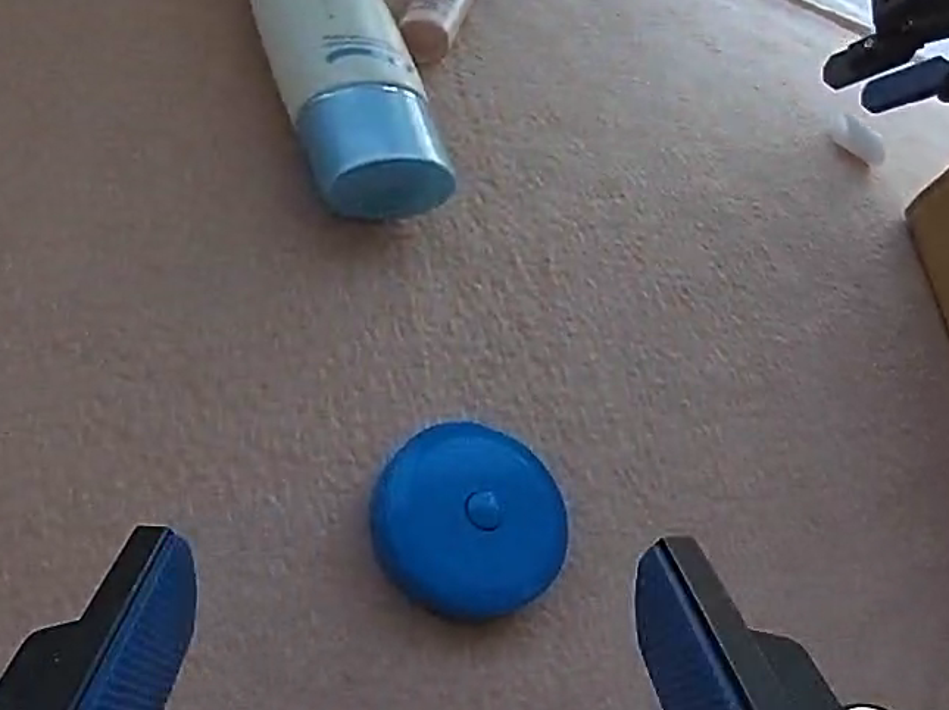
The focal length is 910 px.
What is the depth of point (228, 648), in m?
0.187
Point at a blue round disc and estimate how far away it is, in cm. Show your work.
Position in the image: (465, 507)
Edges: (397, 450), (540, 593)
Size in pixels = √((540 − 397)² + (593 − 450)²) = 202 px
True size ≈ 5.0 cm
Depth = focal length × true size ÷ size in pixels = 910 × 5.0 ÷ 202 = 22.5 cm
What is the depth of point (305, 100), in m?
0.258
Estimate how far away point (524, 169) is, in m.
0.311
